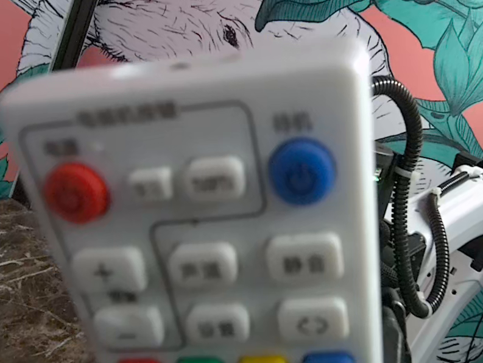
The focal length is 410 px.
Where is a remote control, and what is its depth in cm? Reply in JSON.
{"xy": [197, 171], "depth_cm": 5.4}
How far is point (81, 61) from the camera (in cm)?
88.2
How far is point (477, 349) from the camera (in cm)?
78.1
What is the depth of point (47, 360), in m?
0.532
